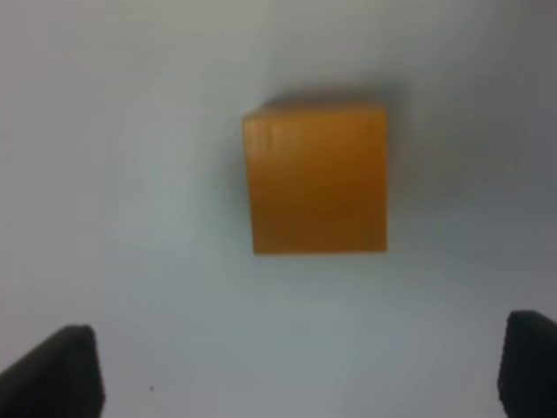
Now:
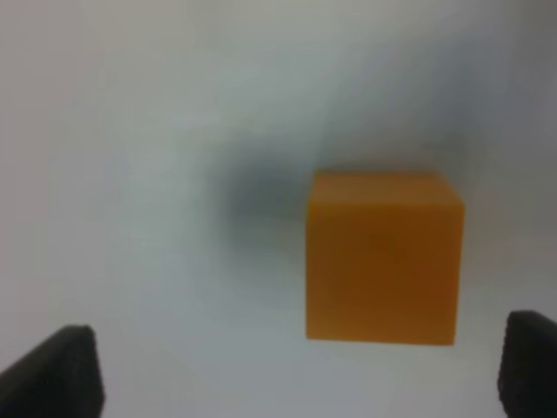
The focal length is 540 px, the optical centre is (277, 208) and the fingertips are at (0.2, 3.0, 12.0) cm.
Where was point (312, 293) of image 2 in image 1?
[257, 212]
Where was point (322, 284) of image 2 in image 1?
[265, 202]
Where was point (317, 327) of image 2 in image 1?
[263, 242]
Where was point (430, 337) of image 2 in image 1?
[365, 242]
